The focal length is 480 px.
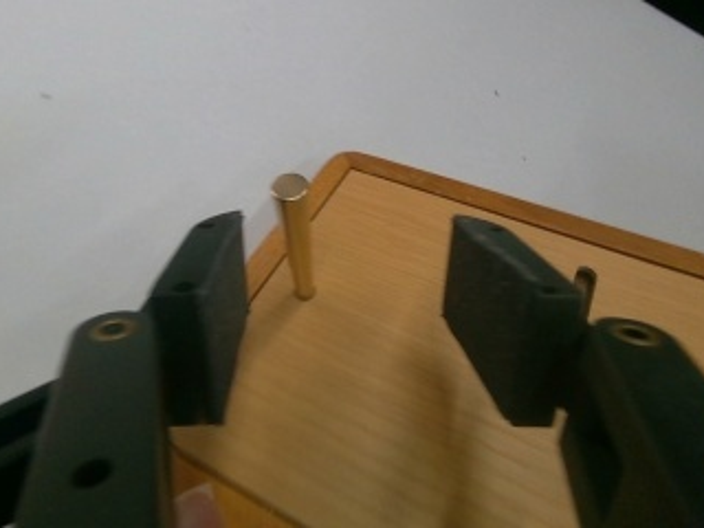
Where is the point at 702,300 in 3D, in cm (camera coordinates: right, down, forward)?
(11.9, 1.2, 17.1)

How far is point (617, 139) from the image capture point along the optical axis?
0.26 meters

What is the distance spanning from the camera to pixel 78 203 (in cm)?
14.3

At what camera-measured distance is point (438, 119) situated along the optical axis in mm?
217

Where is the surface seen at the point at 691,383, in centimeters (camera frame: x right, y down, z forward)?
(4.3, 1.5, 6.4)

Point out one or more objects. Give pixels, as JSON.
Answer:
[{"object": "upright brass pin", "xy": [293, 236]}]

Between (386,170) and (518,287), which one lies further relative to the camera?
(386,170)

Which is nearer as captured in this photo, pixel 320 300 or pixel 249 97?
pixel 320 300

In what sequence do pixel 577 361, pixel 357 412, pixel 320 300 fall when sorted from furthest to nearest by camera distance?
pixel 320 300
pixel 357 412
pixel 577 361

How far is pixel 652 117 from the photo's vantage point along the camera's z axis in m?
0.28

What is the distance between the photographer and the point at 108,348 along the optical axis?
0.06 m

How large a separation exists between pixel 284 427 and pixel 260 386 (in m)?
0.01

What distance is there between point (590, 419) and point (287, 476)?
0.06m

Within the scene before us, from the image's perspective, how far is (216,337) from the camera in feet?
0.26

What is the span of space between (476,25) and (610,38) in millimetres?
104

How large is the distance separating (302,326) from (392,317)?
0.03 meters

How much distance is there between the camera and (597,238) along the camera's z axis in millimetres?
182

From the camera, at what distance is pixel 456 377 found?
124mm
